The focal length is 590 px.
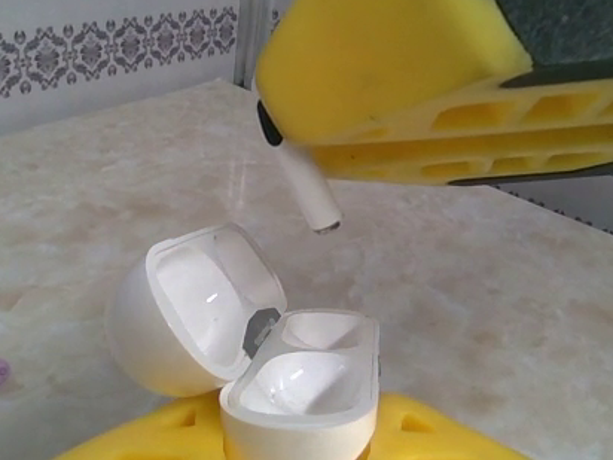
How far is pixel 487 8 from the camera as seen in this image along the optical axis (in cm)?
6.7

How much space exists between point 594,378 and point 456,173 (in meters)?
0.39

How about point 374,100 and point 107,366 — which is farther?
point 107,366

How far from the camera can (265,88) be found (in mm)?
92

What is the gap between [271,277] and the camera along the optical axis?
114mm

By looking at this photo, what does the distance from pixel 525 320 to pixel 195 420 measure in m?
0.45

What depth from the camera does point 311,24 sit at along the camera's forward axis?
83mm

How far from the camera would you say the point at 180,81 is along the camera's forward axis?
83.4cm

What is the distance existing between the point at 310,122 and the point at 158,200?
0.49 metres

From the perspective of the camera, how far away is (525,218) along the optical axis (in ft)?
2.10

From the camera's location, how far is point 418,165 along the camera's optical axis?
0.10 metres

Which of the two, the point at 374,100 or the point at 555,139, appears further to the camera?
the point at 555,139

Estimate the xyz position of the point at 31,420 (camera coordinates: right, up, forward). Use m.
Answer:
(-0.157, -0.109, 0.333)

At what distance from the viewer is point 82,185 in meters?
0.56

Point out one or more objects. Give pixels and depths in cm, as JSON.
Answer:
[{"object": "white charging case", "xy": [292, 433], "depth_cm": 7.1}]

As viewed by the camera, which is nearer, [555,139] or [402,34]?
[402,34]

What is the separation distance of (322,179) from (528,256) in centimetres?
52.2

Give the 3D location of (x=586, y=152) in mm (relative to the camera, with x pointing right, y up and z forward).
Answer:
(53, 15, 111)
